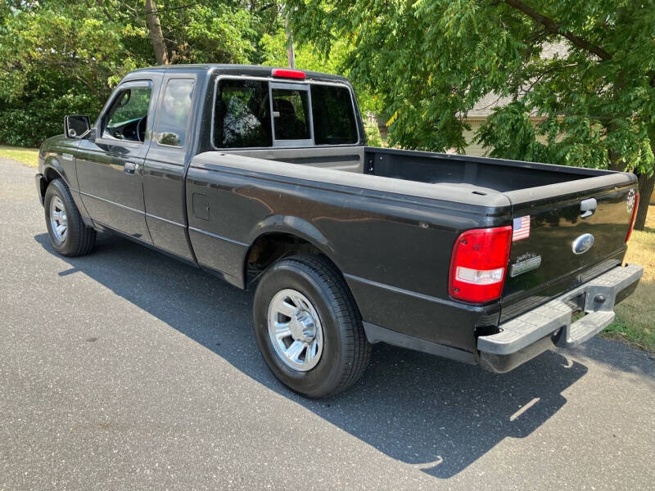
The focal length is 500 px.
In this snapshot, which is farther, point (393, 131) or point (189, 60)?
point (189, 60)

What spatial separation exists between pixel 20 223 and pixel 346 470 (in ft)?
21.3

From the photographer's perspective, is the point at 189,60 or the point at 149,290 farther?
the point at 189,60

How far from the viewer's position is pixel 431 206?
235 cm

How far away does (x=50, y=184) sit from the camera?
5551mm

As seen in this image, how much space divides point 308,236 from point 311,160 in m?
1.63

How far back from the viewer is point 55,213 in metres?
5.57

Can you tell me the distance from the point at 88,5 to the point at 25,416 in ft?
65.1

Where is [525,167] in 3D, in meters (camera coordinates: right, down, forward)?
(1.50, -0.59, 3.79)

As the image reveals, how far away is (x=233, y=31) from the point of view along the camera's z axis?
18.4m

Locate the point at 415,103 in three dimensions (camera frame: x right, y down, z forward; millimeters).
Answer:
(1328, -2143, 7543)

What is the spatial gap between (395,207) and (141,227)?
8.61 ft

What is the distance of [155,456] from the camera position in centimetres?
256

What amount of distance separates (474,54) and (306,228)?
4410mm

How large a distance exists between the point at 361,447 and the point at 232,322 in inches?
71.3

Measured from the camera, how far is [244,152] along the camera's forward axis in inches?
150

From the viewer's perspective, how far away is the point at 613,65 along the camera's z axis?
20.8ft

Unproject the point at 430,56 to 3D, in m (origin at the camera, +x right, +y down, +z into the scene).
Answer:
(1.30, -2.40, 6.33)

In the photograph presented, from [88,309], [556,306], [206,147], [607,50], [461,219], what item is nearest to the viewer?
[461,219]

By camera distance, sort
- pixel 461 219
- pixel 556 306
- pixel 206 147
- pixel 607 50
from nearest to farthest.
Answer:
pixel 461 219, pixel 556 306, pixel 206 147, pixel 607 50

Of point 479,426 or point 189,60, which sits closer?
point 479,426

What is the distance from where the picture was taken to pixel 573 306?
2.88 metres

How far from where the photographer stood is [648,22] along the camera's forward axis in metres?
5.62
